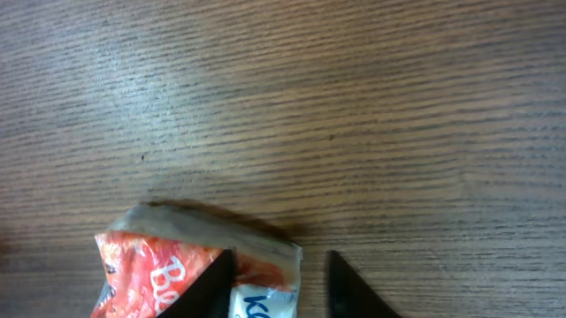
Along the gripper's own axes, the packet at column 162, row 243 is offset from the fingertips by 4.0 centimeters left, 0.4 centimeters up and 0.5 centimeters forward.
